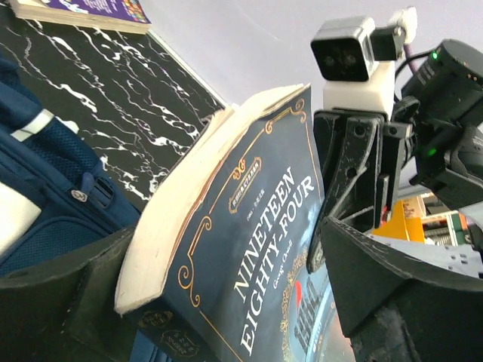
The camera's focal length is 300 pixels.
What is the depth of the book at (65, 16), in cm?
44.8
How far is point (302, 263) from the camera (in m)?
0.207
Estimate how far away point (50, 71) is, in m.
0.385
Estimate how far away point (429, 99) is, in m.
0.270
